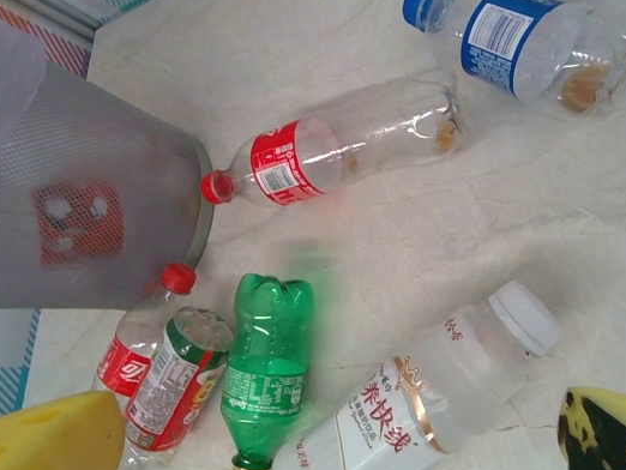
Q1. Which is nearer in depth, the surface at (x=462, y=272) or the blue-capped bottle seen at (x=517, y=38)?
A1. the blue-capped bottle seen at (x=517, y=38)

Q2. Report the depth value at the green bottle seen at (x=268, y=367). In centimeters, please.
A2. 33.6 cm

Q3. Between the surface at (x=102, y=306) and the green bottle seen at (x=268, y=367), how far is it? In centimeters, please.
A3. 21.3 cm

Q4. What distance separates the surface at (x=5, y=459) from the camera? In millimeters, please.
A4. 67 mm

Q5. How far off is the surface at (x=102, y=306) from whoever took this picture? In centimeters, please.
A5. 46.1 cm

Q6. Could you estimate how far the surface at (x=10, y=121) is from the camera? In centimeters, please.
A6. 32.0 cm

